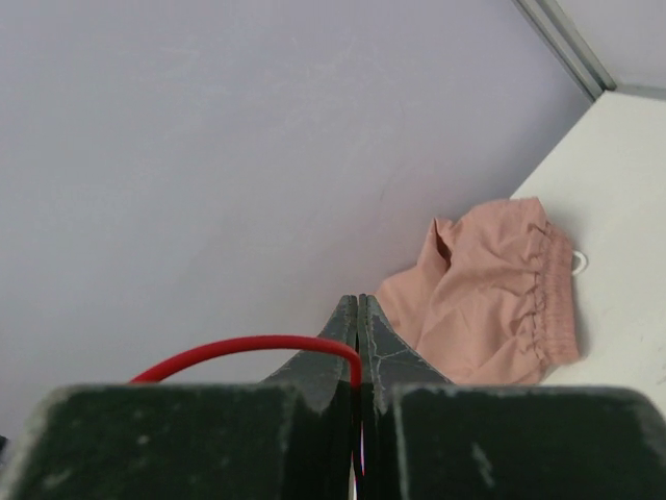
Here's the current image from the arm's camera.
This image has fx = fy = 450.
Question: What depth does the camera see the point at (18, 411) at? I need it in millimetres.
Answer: 700 mm

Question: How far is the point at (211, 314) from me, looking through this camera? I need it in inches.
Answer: 27.1 in

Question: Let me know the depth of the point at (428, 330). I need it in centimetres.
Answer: 54.3 cm

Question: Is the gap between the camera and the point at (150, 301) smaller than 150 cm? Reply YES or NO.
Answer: YES

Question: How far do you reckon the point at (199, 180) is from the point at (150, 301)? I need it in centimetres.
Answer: 19.6 cm

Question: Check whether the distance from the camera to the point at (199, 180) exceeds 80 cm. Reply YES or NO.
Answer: NO

